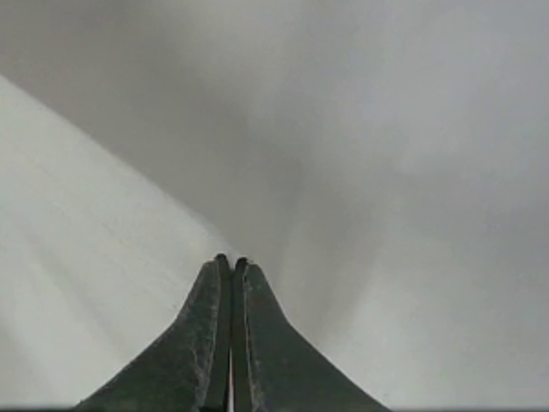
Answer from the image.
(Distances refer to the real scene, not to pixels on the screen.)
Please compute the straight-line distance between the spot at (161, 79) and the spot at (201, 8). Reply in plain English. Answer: Measured point to point, the spot at (161, 79) and the spot at (201, 8) are 1.0 inches apart.
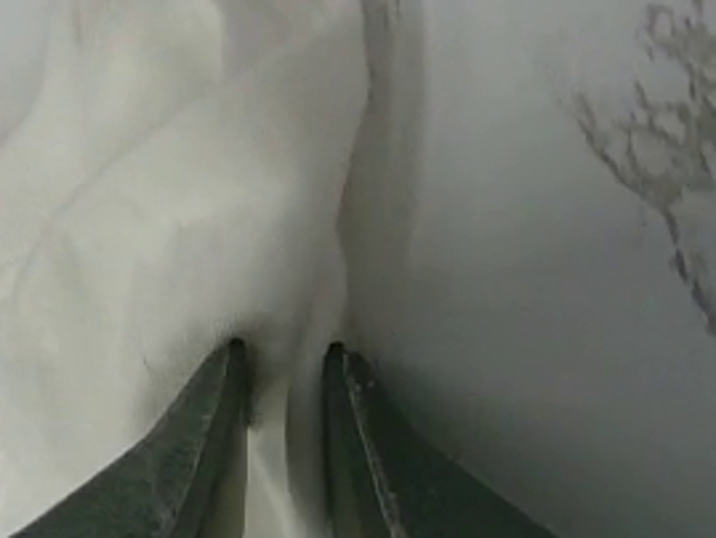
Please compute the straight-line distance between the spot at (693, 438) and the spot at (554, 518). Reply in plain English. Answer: Measured point to point, the spot at (693, 438) and the spot at (554, 518) are 0.9 inches apart.
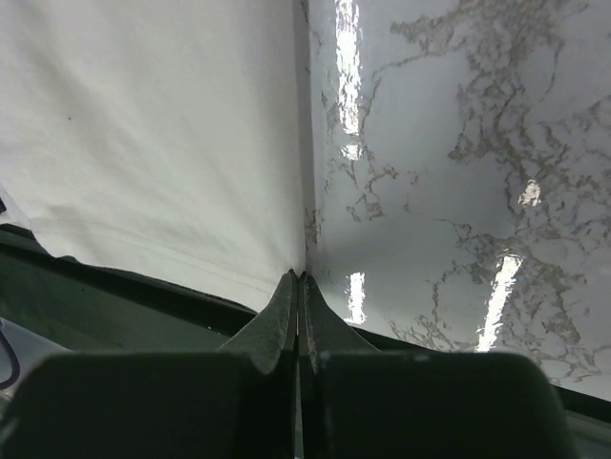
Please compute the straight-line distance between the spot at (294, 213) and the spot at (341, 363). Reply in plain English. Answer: Measured point to point, the spot at (294, 213) and the spot at (341, 363) are 3.9 inches apart.
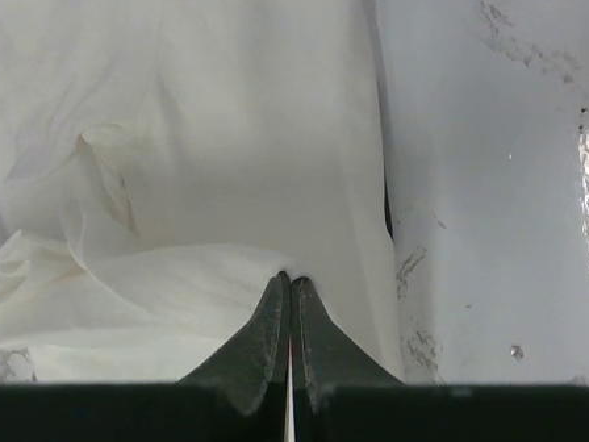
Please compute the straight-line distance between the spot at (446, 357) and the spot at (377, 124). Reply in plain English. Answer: Measured point to point, the spot at (446, 357) and the spot at (377, 124) are 4.1 inches apart.
